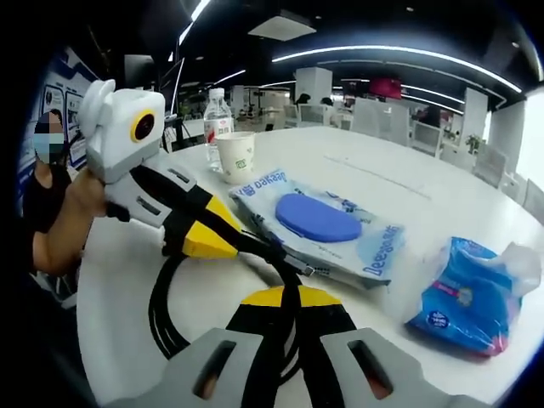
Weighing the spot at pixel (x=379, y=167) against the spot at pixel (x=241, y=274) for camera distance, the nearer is the spot at pixel (x=241, y=274).
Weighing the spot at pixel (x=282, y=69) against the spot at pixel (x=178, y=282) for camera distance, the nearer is the spot at pixel (x=178, y=282).
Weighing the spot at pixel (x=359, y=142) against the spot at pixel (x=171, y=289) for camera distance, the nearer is the spot at pixel (x=171, y=289).
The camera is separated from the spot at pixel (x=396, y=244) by 6 inches.
